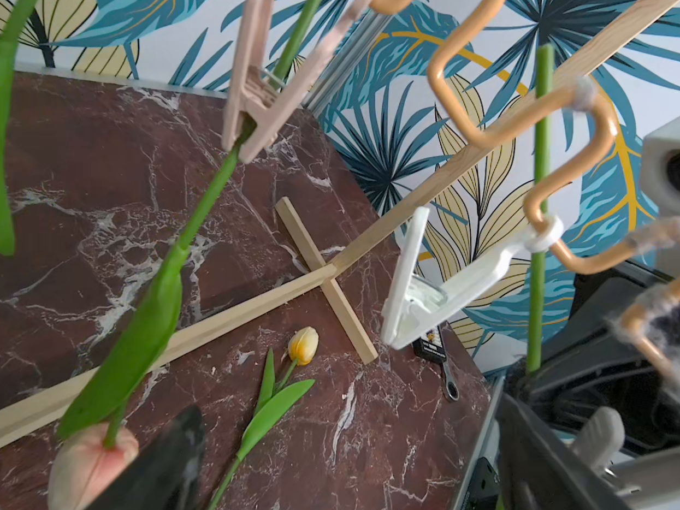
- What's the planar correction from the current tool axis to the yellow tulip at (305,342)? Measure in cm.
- 5.9 cm to the left; 25.5 cm down
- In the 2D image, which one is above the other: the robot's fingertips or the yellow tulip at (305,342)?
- The yellow tulip at (305,342)
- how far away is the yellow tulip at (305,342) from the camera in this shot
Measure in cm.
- Around 45.6 cm
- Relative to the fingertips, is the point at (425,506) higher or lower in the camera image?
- Lower
